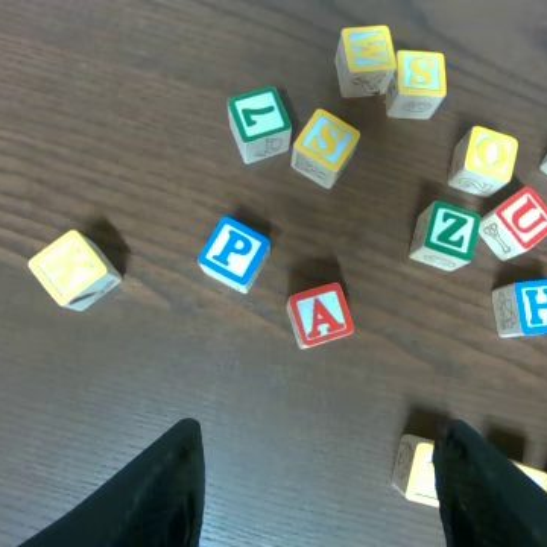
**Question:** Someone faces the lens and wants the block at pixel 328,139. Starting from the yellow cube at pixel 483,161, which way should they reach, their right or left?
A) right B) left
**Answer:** A

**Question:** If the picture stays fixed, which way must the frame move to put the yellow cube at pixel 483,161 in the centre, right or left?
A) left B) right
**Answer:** B

